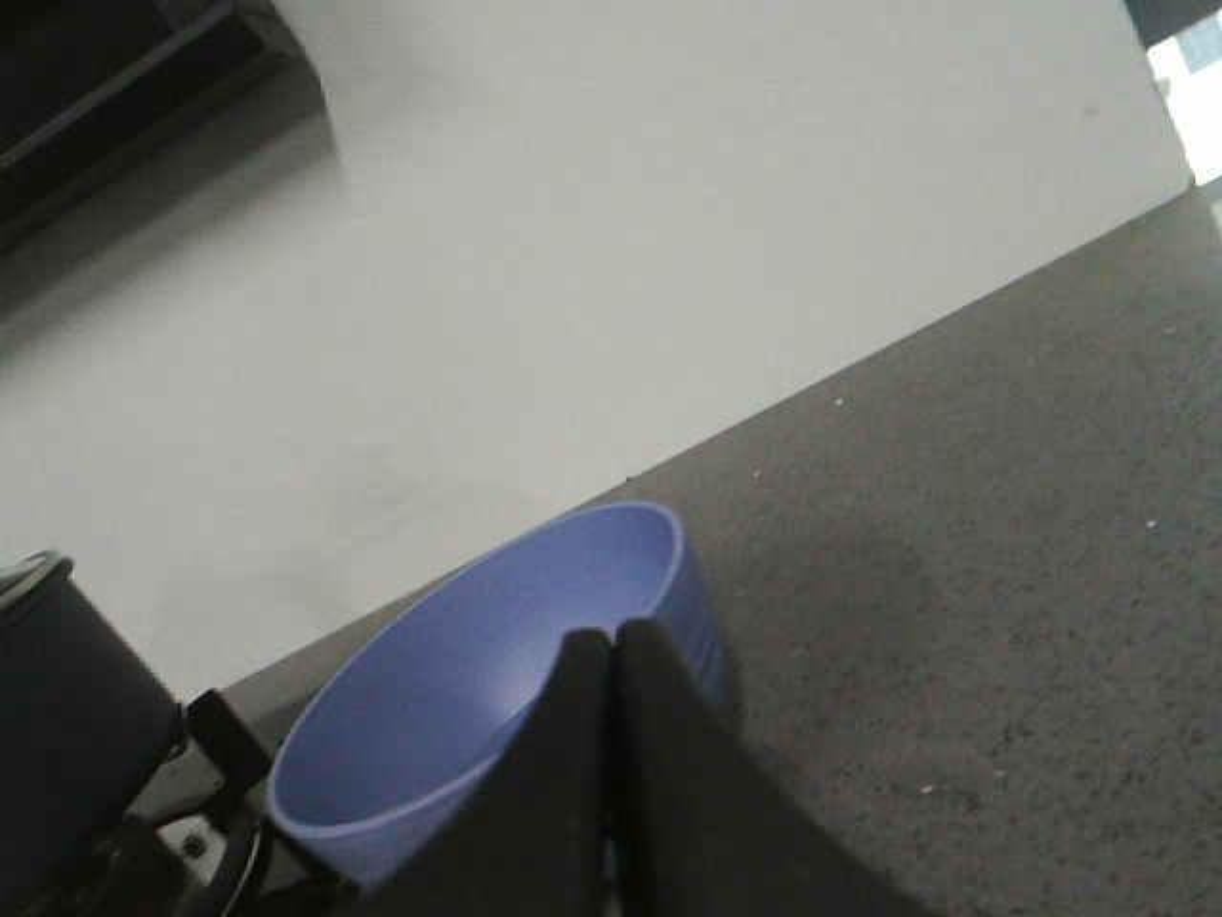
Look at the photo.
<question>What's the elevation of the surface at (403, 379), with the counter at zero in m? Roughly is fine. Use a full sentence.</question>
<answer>Measured up from the counter, the surface at (403, 379) is at 0.12 m.</answer>
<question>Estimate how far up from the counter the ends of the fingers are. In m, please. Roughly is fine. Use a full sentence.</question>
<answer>The tool tip's height over the counter is 0.12 m.</answer>
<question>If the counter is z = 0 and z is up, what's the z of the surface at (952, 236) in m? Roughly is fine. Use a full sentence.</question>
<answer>Relative to the counter, the height of the surface at (952, 236) is 0.04 m.</answer>
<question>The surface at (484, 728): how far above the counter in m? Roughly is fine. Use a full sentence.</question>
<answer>The surface at (484, 728) is 0.02 m above the counter.</answer>
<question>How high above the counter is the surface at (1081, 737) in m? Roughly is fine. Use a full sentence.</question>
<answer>Relative to the counter, the height of the surface at (1081, 737) is 0.00 m.</answer>
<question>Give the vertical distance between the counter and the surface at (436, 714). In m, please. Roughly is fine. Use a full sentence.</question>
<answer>Measured up from the counter, the surface at (436, 714) is at 0.04 m.</answer>
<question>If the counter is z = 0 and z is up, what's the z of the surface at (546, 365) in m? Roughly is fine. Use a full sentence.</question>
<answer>Relative to the counter, the height of the surface at (546, 365) is 0.09 m.</answer>
